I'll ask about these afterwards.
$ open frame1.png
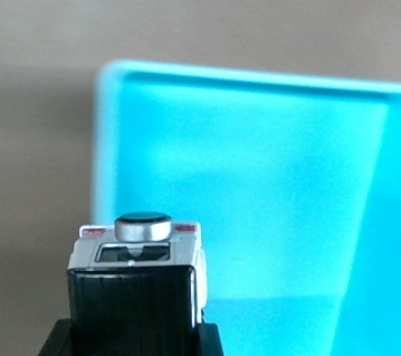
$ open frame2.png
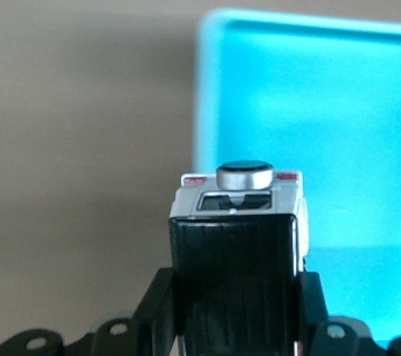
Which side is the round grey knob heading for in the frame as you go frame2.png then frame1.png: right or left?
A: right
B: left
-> B
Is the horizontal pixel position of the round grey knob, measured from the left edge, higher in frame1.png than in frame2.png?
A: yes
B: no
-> B
